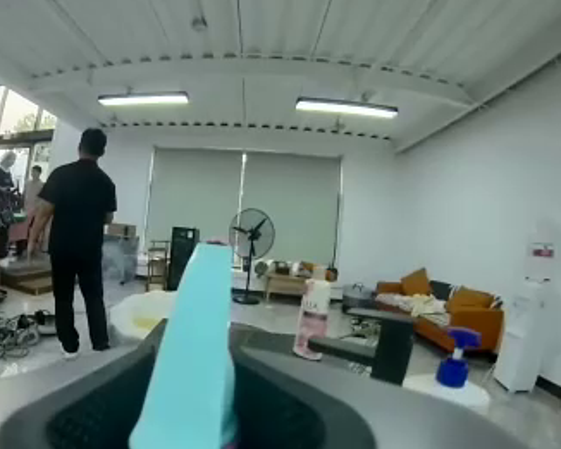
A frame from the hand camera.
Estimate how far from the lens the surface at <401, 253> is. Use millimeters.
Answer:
Maybe 4436 millimeters.
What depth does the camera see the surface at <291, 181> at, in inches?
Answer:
Maybe 180.7 inches.
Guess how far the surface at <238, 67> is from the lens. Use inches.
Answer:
It's about 96.6 inches away.
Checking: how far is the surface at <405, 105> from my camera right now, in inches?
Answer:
About 133.9 inches from the camera.
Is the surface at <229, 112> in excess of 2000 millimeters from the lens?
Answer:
Yes.
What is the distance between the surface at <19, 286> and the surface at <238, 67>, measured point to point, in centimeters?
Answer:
Around 365.0 centimeters.
